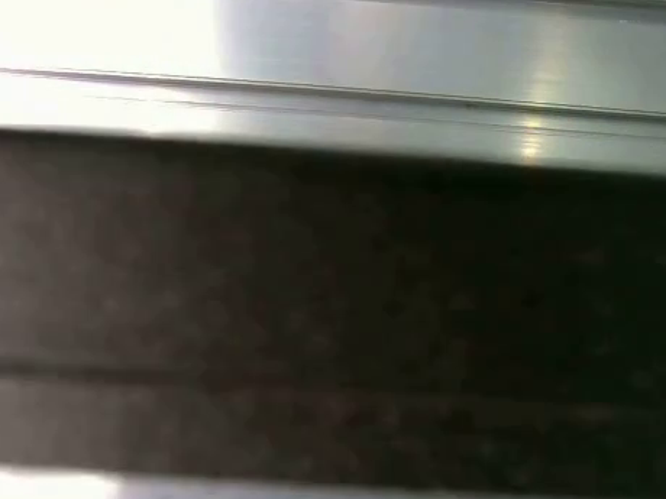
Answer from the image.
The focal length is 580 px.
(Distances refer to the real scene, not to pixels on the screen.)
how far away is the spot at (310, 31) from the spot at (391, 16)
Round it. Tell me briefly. 3 cm
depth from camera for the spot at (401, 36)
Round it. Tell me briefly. The spot at (401, 36) sits about 20 cm away.
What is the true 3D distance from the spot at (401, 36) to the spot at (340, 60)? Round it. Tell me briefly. They're about 2 cm apart.
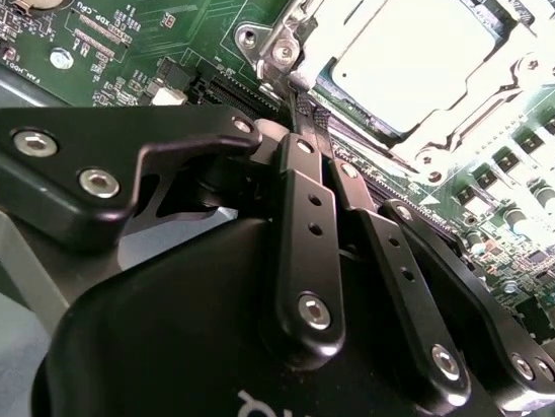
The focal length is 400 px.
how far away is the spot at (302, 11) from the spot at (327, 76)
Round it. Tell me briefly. 2 cm
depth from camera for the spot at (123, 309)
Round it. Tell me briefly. The spot at (123, 309) sits about 6 cm away.
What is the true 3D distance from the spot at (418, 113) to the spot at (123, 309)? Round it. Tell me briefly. They're about 12 cm apart.
